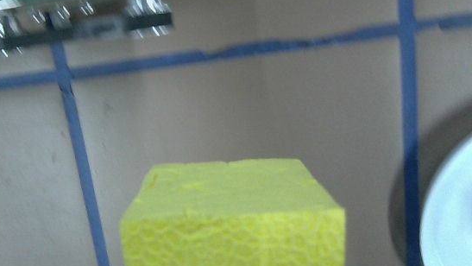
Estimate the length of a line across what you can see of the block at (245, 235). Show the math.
True span ≈ 6.1 cm
Endpoints: (121, 235), (345, 235)
Span in the image = 345 - 121 = 224 px
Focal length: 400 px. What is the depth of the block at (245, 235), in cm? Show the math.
Distance = focal length · true span / span in the image = 400 · 6.1 / 224 = 10.9 cm
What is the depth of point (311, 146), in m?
0.291
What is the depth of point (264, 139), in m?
0.294
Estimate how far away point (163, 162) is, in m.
0.308
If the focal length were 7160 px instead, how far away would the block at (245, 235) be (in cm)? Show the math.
Distance = focal length · true span / span in the image = 7160 · 6.1 / 224 = 195.0 cm
